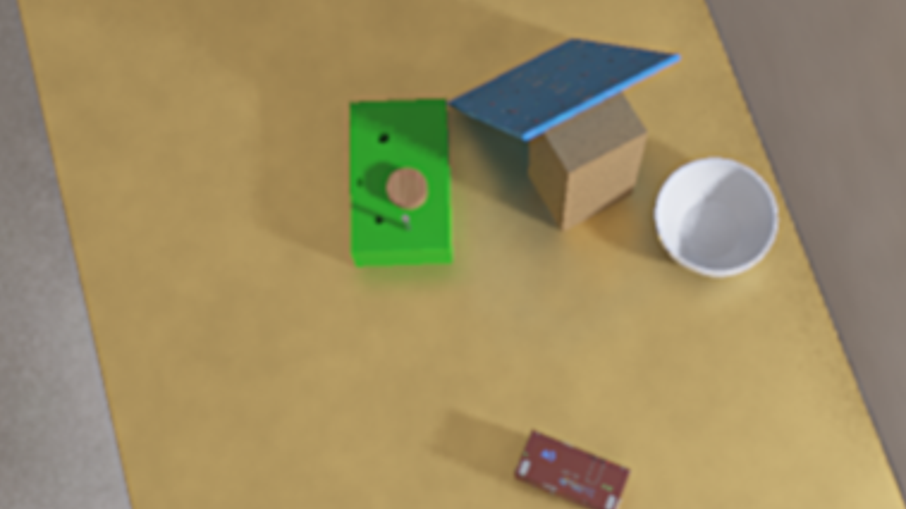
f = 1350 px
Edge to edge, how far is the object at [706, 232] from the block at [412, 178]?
approximately 17 cm

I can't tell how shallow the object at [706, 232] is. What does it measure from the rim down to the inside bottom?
approximately 4 cm

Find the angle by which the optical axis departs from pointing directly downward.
approximately 17 degrees

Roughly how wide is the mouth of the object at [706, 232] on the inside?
approximately 9 cm

